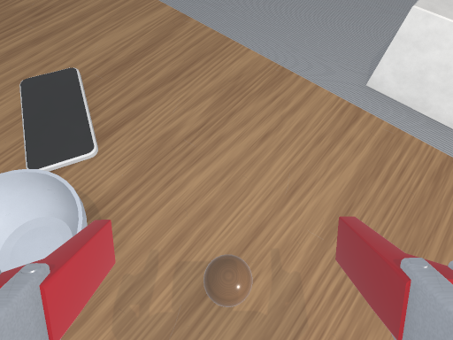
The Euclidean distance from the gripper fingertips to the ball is 10.0 centimeters.
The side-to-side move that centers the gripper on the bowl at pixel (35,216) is 18.0 centimeters to the left.
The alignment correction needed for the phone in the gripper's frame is 19.5 centimeters to the left and 4.3 centimeters up.
